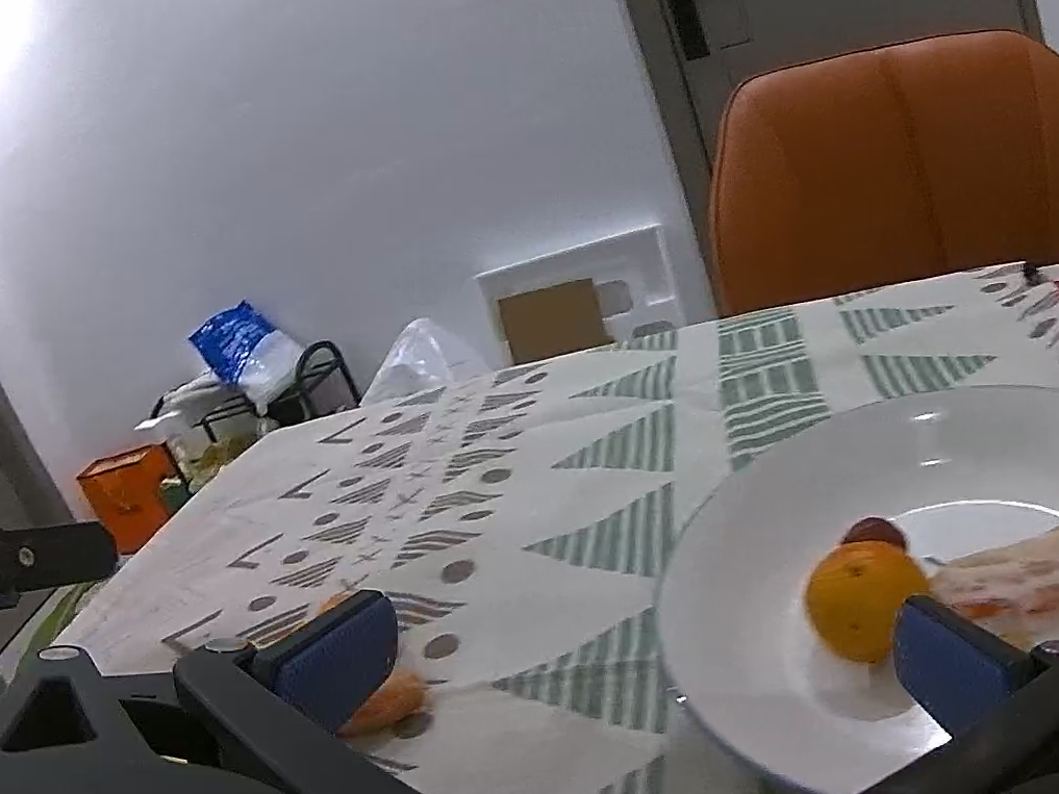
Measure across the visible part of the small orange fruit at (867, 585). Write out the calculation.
Real size ≈ 3.9 cm
Endpoints: (828, 647), (893, 546)
Apparent size = sqrt((893 - 828)^2 + (647 - 546)^2) = 120 px
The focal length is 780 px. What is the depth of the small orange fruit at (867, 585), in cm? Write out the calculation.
Distance from the camera = focal length * real size / apparent size = 780 * 3.9 / 120 = 25.4 cm
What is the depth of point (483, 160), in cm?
170.5
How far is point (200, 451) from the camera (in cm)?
205.5
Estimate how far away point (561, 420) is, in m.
0.490
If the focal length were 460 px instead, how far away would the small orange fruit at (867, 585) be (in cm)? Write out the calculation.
Distance from the camera = focal length * real size / apparent size = 460 * 3.9 / 120 = 14.9 cm
